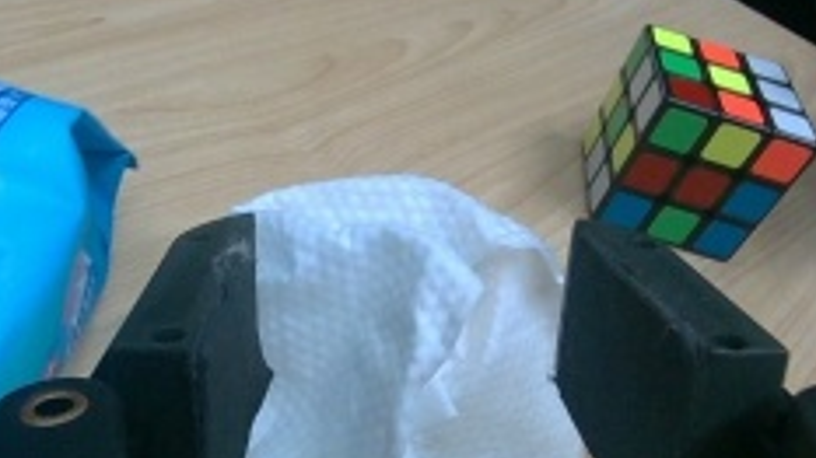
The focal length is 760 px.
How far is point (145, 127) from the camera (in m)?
0.265
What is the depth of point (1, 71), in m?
0.269
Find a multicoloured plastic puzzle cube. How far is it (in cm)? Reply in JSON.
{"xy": [702, 145], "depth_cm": 25.4}
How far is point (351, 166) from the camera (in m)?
0.275
